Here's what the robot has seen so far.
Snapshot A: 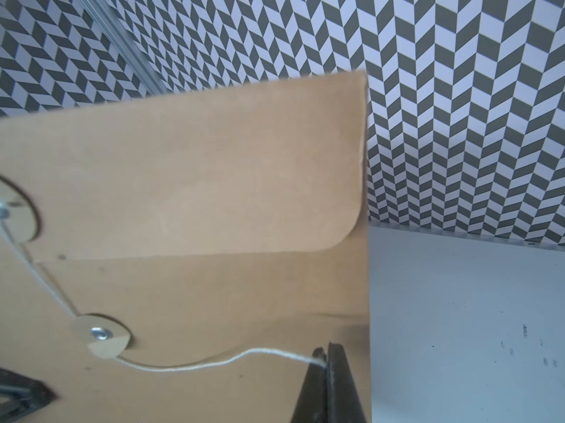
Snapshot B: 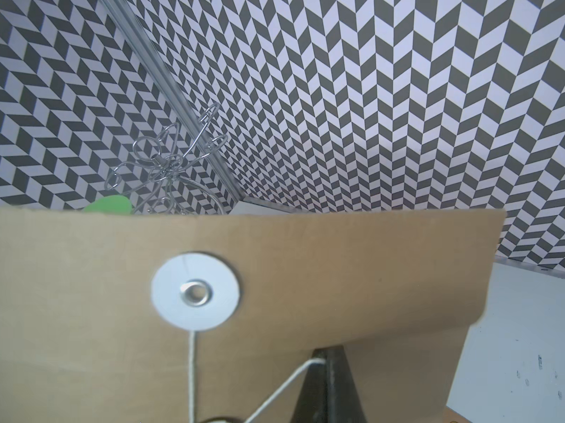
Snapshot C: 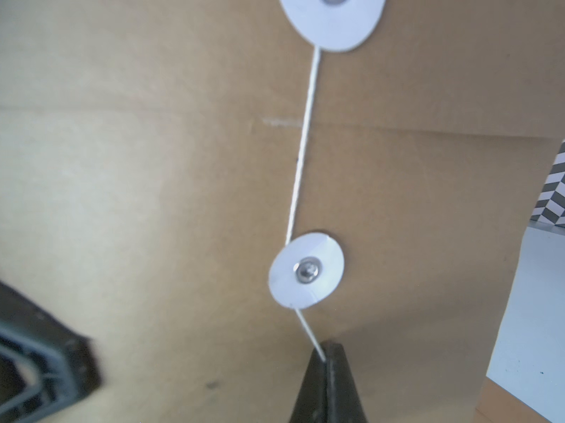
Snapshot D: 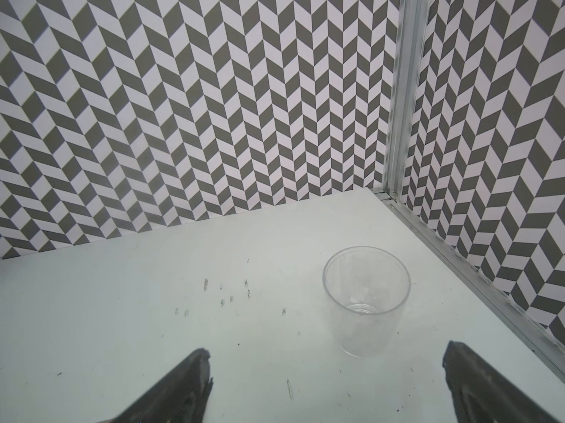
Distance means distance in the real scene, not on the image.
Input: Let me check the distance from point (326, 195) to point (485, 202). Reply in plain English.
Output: About 27.4 cm apart.
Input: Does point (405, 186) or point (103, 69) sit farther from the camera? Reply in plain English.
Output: The farther one is point (405, 186).
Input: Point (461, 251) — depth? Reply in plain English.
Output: Close to 36.6 cm.
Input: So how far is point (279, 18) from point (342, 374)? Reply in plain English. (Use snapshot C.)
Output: Somewhere around 9.4 cm.
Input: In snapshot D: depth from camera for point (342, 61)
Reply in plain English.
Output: Around 39.7 cm.
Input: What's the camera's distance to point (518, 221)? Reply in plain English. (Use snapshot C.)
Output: The camera is 8.8 cm from point (518, 221).
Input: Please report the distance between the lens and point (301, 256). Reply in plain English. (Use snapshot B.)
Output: About 7.9 cm from the camera.
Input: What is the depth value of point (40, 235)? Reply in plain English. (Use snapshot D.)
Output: Point (40, 235) sits about 47.0 cm away.
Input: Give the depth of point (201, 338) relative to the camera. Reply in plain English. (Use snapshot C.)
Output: 8.4 cm, roughly.
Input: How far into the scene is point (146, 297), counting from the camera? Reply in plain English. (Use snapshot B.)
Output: 7.7 cm.
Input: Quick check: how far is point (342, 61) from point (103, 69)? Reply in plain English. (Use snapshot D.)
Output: Roughly 35.4 cm in a straight line.
